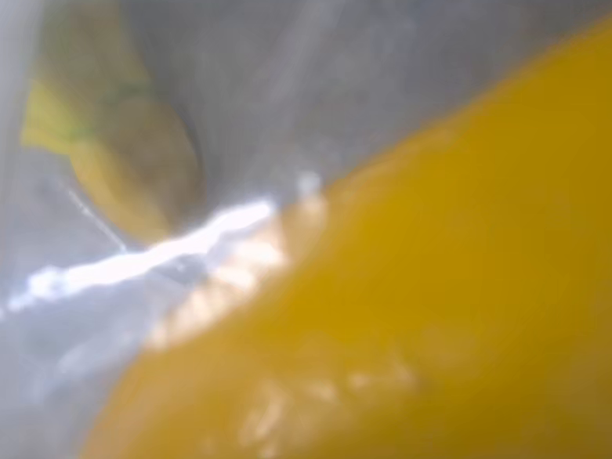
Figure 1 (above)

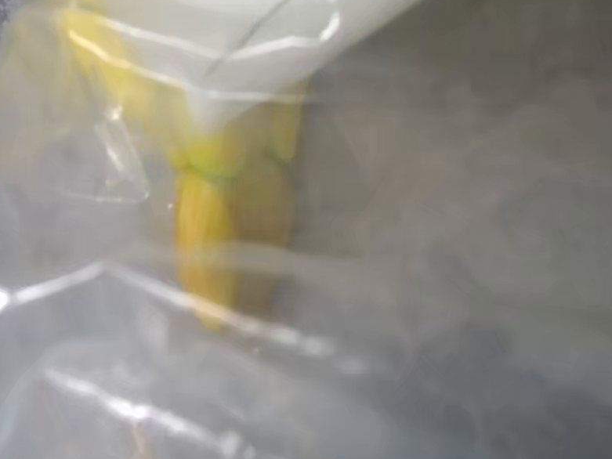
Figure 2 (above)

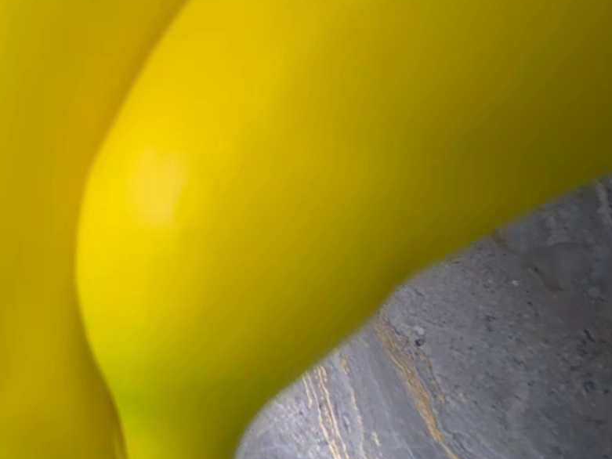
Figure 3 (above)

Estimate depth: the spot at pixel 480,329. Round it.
about 22 centimeters
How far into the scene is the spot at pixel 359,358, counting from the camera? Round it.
about 23 centimeters
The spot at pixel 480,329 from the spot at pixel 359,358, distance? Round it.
about 5 centimeters
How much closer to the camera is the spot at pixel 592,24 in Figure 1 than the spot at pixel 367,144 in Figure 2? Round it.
2 centimeters
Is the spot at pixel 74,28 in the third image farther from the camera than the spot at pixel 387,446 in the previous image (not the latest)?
nope
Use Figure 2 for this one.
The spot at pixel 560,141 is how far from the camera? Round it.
about 12 centimeters
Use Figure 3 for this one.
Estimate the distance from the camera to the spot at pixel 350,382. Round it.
about 23 centimeters
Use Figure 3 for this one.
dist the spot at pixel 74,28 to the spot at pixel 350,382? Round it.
about 20 centimeters
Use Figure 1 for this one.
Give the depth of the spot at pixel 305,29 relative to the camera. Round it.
about 13 centimeters
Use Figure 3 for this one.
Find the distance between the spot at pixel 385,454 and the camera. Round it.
about 22 centimeters
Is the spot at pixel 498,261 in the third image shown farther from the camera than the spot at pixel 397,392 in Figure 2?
yep
